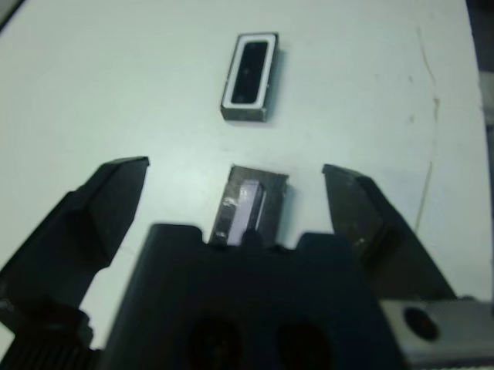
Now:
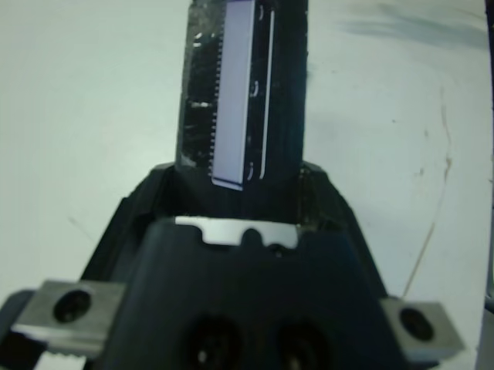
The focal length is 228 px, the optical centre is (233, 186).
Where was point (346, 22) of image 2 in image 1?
out of view
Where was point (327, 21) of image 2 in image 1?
out of view
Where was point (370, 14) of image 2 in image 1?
out of view
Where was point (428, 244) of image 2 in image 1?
[430, 183]
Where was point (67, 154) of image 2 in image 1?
hidden
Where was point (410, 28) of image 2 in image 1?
out of view
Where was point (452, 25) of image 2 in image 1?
out of view
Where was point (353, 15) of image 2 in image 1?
out of view
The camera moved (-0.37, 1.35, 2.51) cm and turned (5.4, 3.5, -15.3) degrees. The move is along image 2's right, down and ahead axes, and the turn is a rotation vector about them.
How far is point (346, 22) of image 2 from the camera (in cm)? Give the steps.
Same point in image 1: out of view, so can't triangulate
Estimated depth ≈ 25.4 cm
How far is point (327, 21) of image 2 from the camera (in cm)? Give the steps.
Same point in image 1: out of view, so can't triangulate
Estimated depth ≈ 25.5 cm
